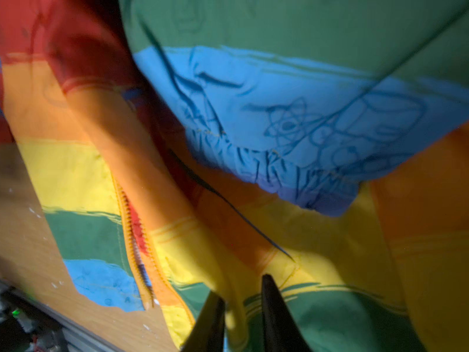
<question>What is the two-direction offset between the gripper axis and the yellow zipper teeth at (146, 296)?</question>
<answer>3.4 in left; 3.6 in down.</answer>
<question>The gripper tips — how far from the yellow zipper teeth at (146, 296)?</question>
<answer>About 5.4 in.</answer>
